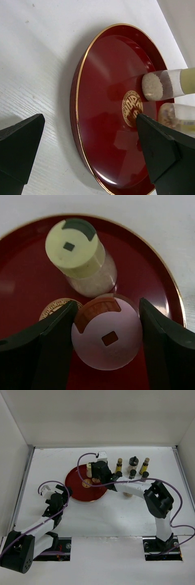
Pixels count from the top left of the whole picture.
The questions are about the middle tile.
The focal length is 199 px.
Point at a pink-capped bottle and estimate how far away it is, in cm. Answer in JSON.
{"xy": [107, 341], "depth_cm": 11.7}
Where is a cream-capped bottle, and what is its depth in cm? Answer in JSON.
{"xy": [74, 248], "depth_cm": 16.9}
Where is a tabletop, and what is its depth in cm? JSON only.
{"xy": [179, 197], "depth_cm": 29.7}
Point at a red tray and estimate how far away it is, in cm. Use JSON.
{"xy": [13, 277], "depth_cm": 28.6}
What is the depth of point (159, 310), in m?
0.25
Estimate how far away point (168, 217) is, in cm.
29.0
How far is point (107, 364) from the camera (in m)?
0.12
